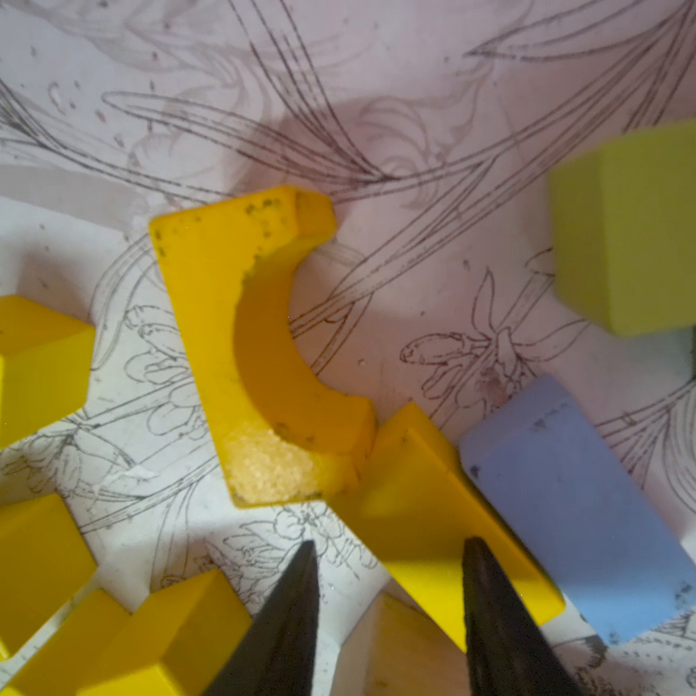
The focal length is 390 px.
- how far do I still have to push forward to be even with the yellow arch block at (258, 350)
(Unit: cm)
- Approximately 1.2 cm.
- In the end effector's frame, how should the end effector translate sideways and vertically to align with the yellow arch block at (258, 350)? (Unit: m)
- It's 0.029 m left and 0.049 m up in the gripper's frame.
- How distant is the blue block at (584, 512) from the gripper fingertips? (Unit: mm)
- roughly 47 mm
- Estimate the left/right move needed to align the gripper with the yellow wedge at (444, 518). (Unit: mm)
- Maybe 13 mm right.
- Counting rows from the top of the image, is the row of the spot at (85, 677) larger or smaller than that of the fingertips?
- The row number is larger for the spot at (85, 677).
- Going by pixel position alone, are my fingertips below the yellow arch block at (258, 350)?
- Yes.
